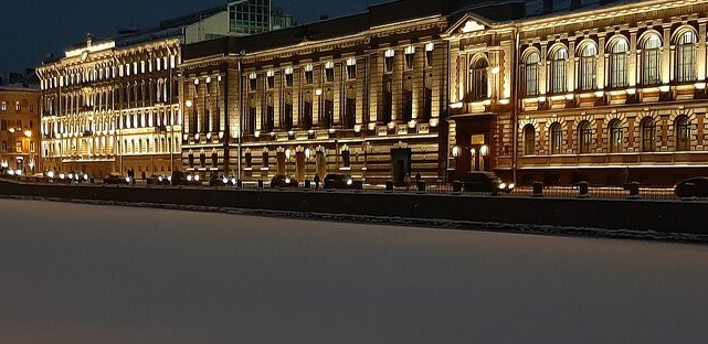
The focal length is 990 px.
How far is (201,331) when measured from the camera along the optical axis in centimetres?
1331

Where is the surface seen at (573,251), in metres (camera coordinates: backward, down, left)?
(-26.97, 2.15, -5.81)

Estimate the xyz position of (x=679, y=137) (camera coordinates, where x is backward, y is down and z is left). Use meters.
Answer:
(-54.85, -1.81, -17.26)

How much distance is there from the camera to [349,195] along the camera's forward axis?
41004 mm

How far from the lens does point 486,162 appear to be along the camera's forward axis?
64.4m

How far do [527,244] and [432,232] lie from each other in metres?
5.86

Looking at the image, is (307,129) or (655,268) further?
(307,129)

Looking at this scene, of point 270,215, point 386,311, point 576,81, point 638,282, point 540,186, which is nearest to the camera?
point 386,311

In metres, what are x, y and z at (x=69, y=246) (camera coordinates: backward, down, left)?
(-27.99, 2.14, 8.23)

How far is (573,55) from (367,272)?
41750 mm

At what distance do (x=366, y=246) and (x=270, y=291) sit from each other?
10.7 meters

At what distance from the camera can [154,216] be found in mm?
45006

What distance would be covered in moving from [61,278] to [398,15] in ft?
177

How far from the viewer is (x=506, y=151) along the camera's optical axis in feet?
209

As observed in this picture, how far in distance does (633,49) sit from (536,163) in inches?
353

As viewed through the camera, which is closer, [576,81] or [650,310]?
[650,310]

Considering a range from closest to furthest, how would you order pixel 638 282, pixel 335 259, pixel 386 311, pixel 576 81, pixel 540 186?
pixel 386 311
pixel 638 282
pixel 335 259
pixel 540 186
pixel 576 81

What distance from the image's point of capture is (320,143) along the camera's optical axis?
7821cm

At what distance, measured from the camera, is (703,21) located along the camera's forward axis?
54.1 meters

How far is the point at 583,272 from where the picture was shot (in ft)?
71.4

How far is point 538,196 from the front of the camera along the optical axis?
3465 centimetres

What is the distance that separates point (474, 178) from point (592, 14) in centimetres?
1619

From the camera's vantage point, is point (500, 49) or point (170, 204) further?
point (500, 49)
